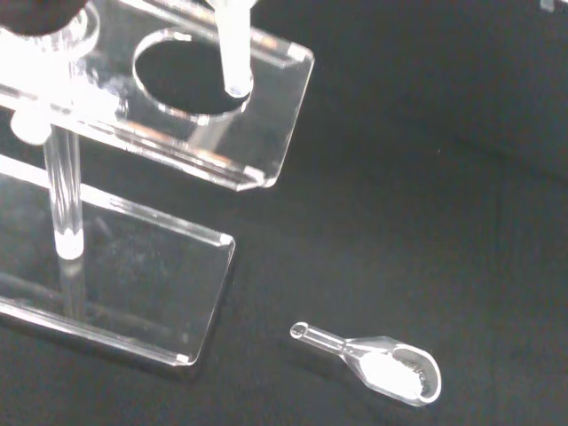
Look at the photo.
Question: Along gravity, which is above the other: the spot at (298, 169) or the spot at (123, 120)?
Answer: It's the spot at (123, 120).

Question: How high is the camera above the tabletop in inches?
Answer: The camera is at 13.4in.

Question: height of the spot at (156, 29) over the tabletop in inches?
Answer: Its height is 7.3in.

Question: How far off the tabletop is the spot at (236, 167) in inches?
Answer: It's 7.3in up.

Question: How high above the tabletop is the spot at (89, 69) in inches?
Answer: It's 7.2in up.

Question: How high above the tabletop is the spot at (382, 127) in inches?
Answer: It's 0.0in up.

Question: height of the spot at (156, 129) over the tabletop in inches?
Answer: It's 7.2in up.

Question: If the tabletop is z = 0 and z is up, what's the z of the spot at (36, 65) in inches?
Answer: It's 7.2in up.

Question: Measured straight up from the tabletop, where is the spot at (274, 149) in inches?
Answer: It's 7.3in up.

